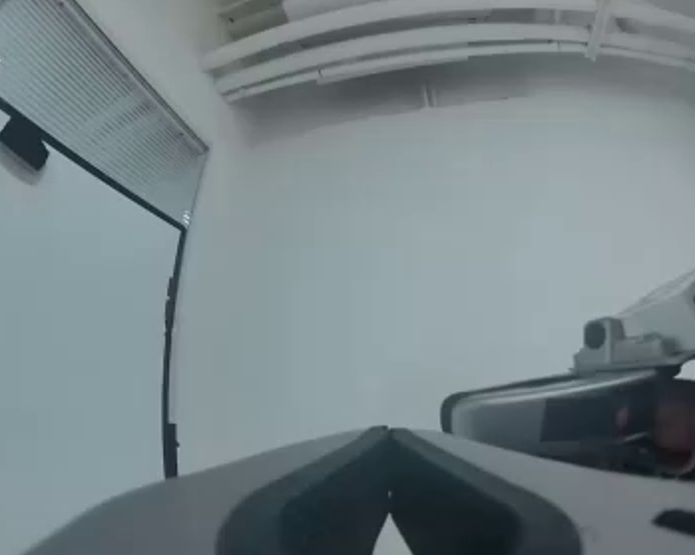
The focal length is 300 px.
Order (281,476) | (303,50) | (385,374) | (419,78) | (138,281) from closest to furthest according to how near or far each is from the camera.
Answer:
1. (281,476)
2. (138,281)
3. (385,374)
4. (303,50)
5. (419,78)

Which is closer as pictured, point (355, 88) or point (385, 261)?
point (385, 261)

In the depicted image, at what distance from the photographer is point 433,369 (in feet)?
3.69

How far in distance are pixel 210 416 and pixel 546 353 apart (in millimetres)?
1516

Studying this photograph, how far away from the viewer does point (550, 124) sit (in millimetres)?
1306

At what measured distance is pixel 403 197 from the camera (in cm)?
139.2

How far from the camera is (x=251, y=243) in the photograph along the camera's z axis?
5.090ft

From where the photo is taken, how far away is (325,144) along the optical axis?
1.64 meters

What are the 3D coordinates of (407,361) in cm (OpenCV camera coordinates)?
(23.5, 33.8, 116.0)

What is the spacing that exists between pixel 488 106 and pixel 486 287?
3.519 ft

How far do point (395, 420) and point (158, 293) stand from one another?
939mm

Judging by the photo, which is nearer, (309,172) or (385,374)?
(385,374)

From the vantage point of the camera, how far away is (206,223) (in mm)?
1448

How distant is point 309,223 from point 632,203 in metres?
1.62

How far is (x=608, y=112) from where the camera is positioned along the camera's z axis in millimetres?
1228

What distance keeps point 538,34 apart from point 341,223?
141.6cm

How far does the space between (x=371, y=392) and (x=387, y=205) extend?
850mm

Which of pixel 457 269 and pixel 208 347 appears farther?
pixel 208 347

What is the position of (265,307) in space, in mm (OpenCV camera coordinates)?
(-387, 140, 1411)

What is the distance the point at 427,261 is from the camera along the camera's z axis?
126.4 cm

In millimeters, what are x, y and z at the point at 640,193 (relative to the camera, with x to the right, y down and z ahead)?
(1448, -434, 1064)

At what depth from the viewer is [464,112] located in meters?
1.46

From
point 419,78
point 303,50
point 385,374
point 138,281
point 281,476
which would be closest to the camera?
point 281,476
